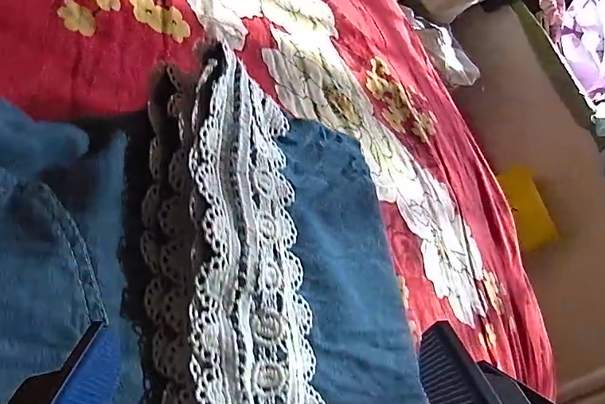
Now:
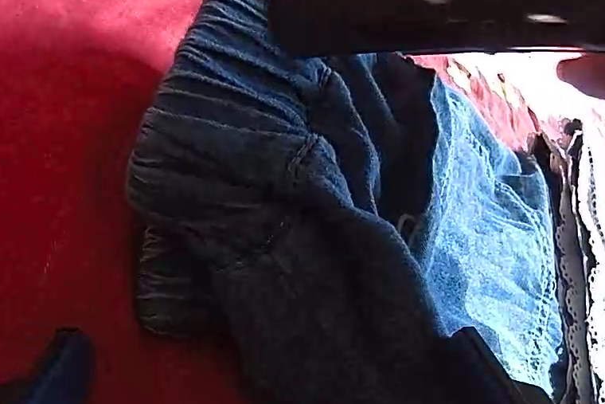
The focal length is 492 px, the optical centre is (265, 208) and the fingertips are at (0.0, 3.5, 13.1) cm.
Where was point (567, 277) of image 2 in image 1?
[171, 274]
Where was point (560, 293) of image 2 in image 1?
[147, 299]
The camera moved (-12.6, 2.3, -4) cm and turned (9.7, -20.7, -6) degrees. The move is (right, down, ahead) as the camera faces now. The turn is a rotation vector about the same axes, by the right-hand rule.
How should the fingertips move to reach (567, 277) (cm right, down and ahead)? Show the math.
In image 1: (171, 274)
Lens distortion: too large to triangulate
Estimated depth ≈ 19.9 cm
Right of the camera ≈ 14.3 cm
Down from the camera ≈ 3.2 cm
Offset = (right, down, depth) - fingertips = (14.3, 3.2, 19.9) - (0.0, 3.5, 13.1) = (14.3, -0.3, 6.8) cm
Would closing now pinch that exact spot? no
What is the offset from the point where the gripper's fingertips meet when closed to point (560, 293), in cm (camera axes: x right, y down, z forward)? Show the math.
In image 1: (147, 299)
Lens distortion: too large to triangulate
Estimated depth ≈ 19.5 cm
Right of the camera ≈ 13.6 cm
Down from the camera ≈ 3.9 cm
Offset = (right, down, depth) - fingertips = (13.6, 3.9, 19.5) - (0.0, 3.5, 13.1) = (13.6, 0.4, 6.4) cm
Would closing now pinch that exact spot? no
